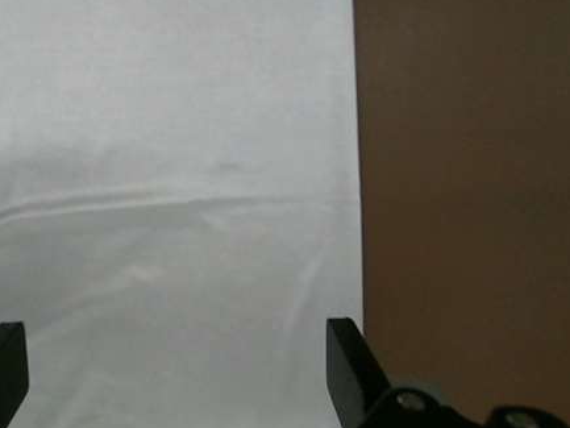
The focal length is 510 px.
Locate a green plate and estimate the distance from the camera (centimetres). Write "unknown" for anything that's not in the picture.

unknown

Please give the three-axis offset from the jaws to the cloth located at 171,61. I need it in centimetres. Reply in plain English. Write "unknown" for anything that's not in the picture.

3 centimetres to the left, 10 centimetres up and 40 centimetres forward, relative to the hand.

